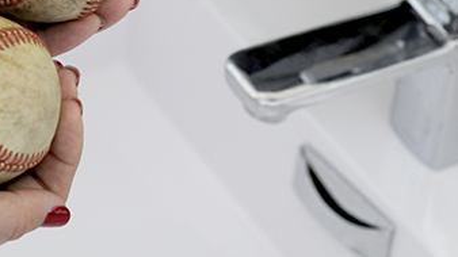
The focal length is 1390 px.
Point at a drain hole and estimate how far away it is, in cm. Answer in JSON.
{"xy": [335, 203], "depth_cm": 72.0}
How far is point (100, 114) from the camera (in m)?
0.824
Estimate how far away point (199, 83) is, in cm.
79.8
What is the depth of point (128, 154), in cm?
80.1
